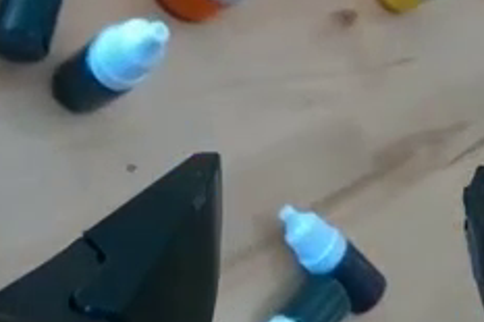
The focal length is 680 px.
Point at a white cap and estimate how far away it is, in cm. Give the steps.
Position in the image: (318, 246)
Opposite edges: (280, 220), (338, 261)
Size in the image = √((338 - 280)² + (261 - 220)²) = 71 px
Real size ≈ 2.5 cm
Distance from the camera = focal length × real size / size in the image = 680 × 2.5 / 71 = 23.9 cm
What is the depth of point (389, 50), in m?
0.327
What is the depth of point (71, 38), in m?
0.219
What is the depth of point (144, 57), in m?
0.185
